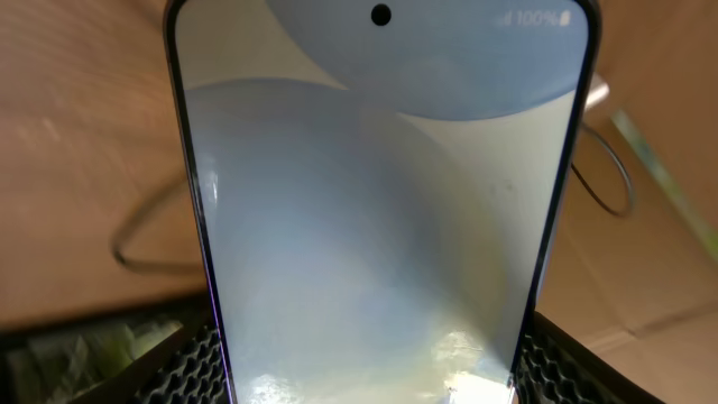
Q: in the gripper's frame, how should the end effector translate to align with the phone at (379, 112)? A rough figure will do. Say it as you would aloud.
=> Right: zero centimetres; up: six centimetres
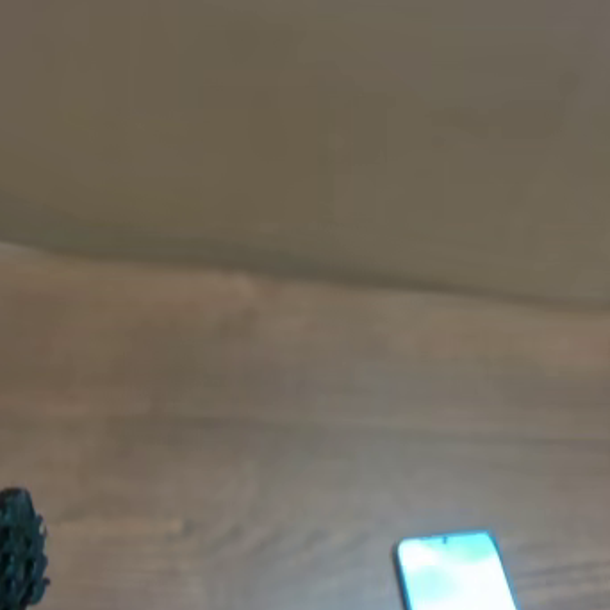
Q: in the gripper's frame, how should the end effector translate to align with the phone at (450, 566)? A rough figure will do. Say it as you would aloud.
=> Right: nine centimetres; down: twenty-six centimetres
